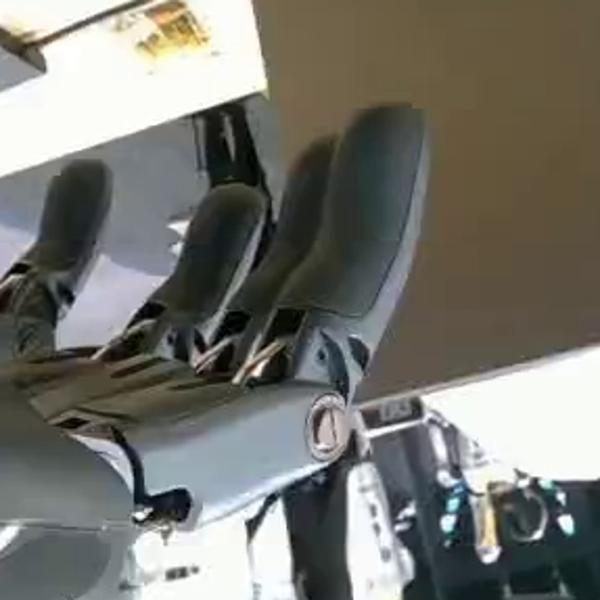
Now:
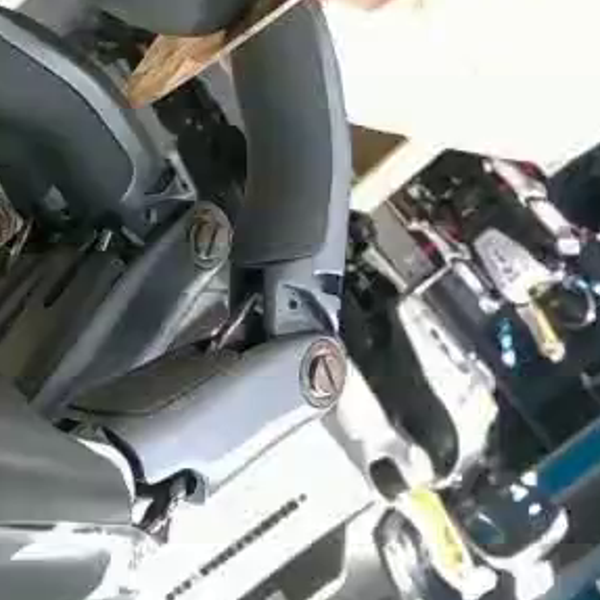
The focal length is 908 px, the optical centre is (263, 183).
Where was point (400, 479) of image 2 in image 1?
out of view
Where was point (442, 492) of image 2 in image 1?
out of view
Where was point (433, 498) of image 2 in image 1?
out of view
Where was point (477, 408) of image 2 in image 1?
out of view
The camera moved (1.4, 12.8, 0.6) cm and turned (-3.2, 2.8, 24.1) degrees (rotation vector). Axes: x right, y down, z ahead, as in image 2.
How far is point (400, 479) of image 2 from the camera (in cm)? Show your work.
In image 1: out of view, so can't triangulate
Depth by eye ≈ 183.9 cm
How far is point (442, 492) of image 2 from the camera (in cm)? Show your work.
In image 1: out of view, so can't triangulate
Depth by eye ≈ 195.0 cm
